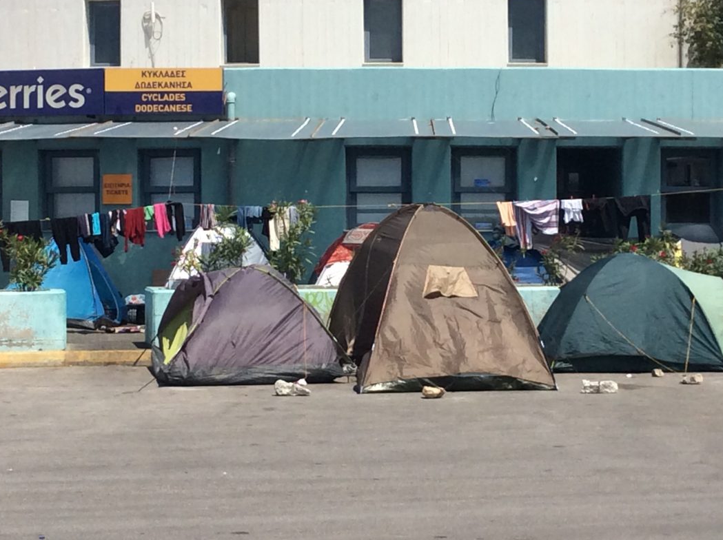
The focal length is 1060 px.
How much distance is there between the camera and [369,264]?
13017 millimetres

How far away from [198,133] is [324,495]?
1142cm

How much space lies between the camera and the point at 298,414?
10014 mm

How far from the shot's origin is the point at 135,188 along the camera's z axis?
18.8 m

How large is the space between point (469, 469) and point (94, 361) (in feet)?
23.8

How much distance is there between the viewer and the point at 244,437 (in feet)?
29.4

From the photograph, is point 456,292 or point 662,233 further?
point 662,233

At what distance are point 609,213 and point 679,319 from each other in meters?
4.38

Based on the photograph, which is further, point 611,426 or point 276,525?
point 611,426

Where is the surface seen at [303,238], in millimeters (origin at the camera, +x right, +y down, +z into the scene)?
(-1006, -545, 18323)

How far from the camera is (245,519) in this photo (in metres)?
6.33

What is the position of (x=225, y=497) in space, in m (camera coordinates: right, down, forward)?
(-0.89, 1.49, 6.87)

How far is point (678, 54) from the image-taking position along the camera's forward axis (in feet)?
72.2

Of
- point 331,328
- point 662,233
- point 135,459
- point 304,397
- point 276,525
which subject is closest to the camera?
point 276,525

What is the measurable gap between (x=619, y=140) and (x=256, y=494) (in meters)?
13.5

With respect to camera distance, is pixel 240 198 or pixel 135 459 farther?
pixel 240 198

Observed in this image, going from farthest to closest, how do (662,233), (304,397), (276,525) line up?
(662,233), (304,397), (276,525)

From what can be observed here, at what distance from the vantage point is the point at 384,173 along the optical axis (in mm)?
18995

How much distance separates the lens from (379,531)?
19.9 feet

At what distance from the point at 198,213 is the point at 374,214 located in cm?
311

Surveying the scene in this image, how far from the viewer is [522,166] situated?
18639 millimetres

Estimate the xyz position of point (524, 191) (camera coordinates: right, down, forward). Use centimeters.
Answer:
(287, -138, 1864)

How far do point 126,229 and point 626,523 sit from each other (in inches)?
443
